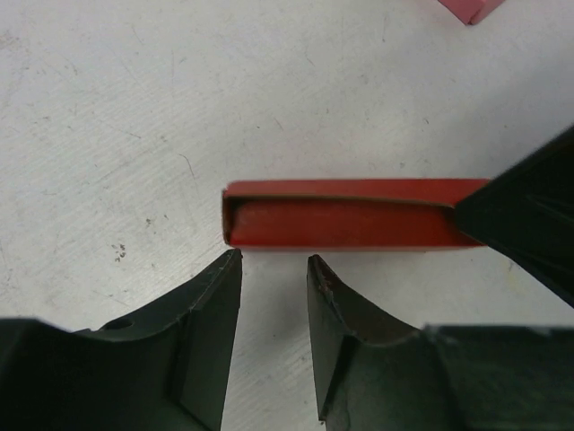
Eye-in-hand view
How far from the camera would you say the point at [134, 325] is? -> 72 millimetres.
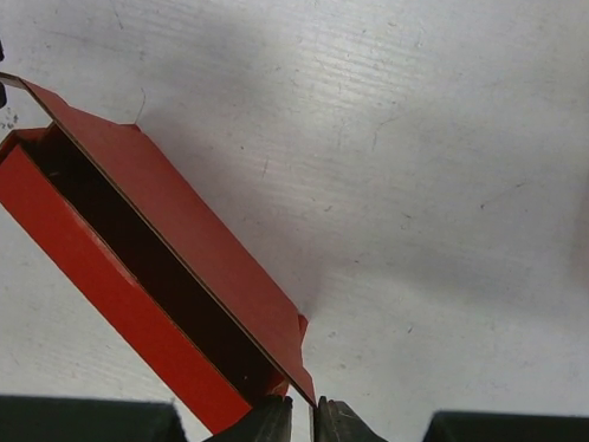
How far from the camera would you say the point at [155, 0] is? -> 211 millimetres.
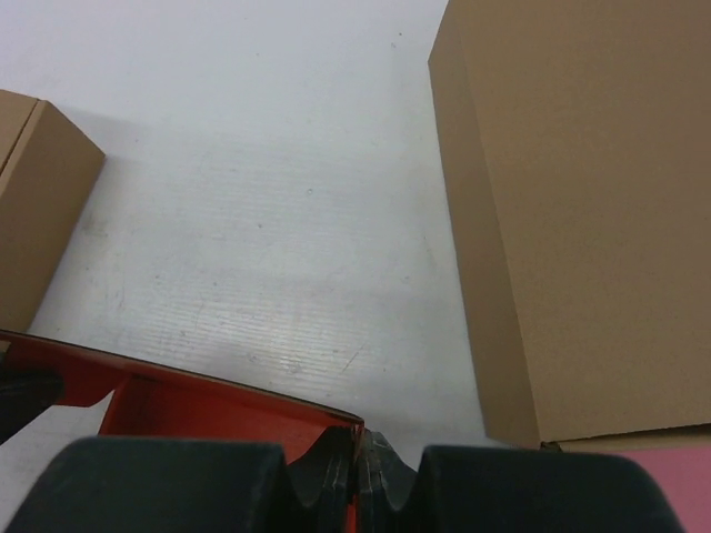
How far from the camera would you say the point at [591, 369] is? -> 194 millimetres.
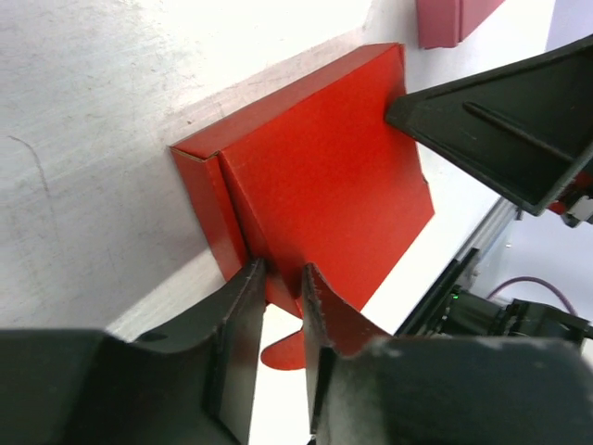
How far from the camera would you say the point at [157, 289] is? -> 150 millimetres.
